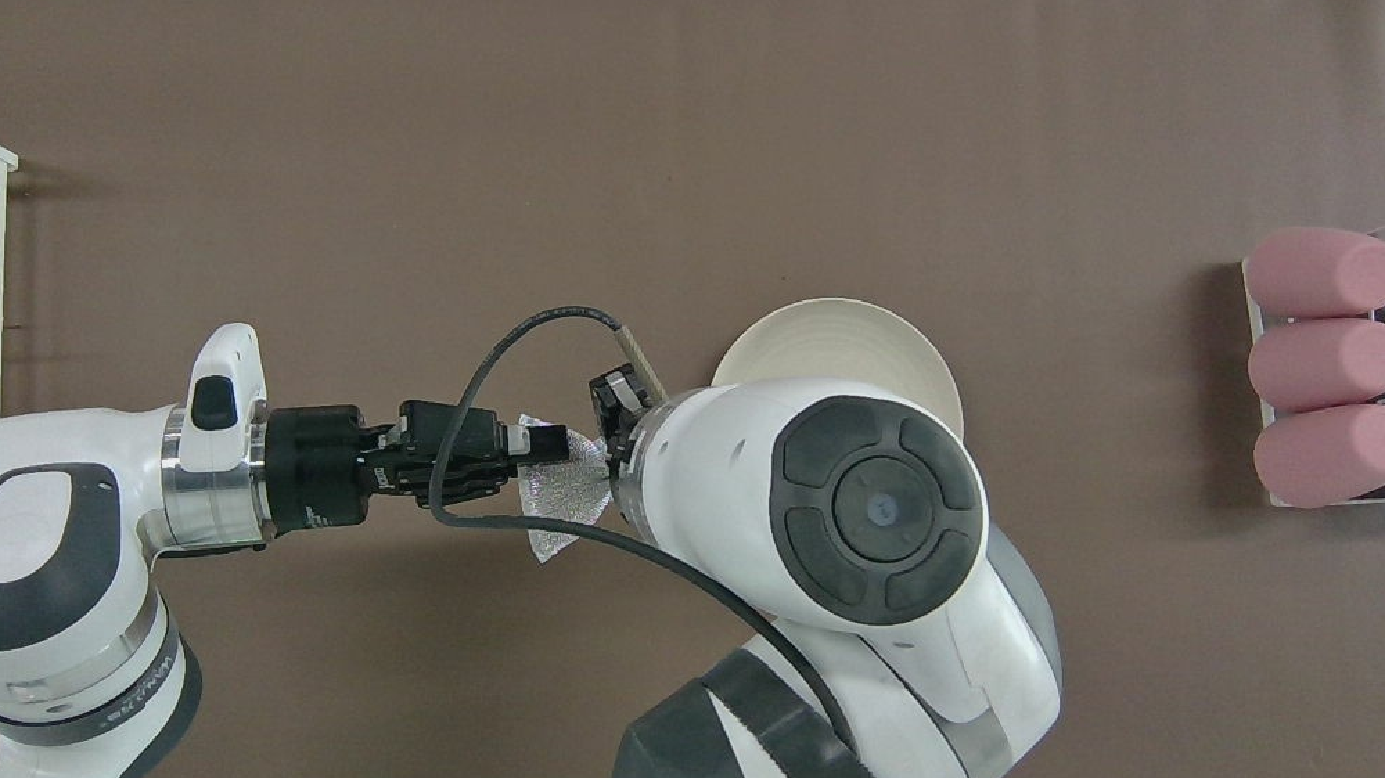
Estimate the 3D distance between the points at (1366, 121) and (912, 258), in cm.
44.3
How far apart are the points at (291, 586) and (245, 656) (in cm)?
6.8
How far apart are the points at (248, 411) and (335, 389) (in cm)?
31.3
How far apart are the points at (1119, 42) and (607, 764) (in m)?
0.808
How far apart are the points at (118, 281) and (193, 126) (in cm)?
15.9
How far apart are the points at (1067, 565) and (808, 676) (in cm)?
60.0
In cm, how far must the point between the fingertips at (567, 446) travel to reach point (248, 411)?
19.0
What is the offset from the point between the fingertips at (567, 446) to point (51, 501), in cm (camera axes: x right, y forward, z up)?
-24.7, -13.1, -1.9
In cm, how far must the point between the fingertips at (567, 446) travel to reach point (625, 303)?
28.7
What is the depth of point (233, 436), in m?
0.529
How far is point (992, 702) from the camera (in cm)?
32.6
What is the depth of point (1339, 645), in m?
0.835
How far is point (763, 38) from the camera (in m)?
0.892
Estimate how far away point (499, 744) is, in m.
0.818
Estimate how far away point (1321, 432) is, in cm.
72.5
